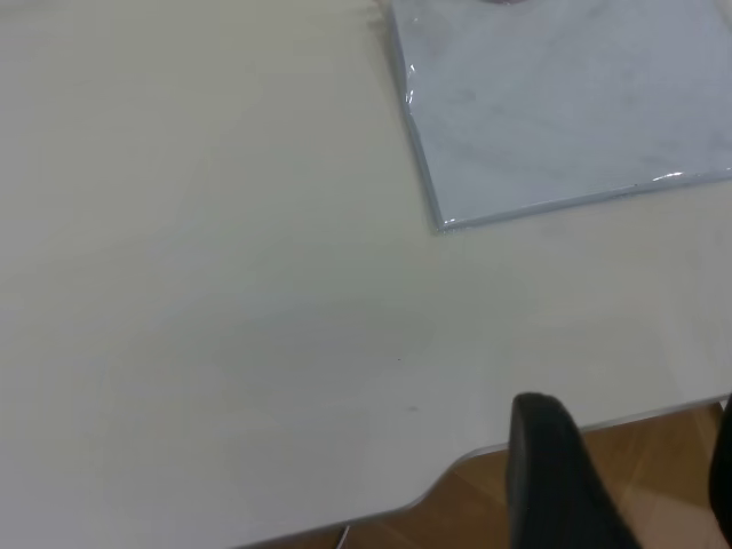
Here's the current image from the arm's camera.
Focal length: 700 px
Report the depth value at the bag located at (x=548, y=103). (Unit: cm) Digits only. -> 59.2
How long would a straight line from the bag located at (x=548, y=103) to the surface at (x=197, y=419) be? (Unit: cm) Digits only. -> 37.9
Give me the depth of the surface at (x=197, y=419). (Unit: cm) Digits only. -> 47.7
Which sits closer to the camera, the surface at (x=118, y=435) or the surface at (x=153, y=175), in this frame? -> surface at (x=118, y=435)
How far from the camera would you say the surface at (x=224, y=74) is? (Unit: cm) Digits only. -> 60.5
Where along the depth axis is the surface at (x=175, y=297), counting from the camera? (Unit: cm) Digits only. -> 51.5
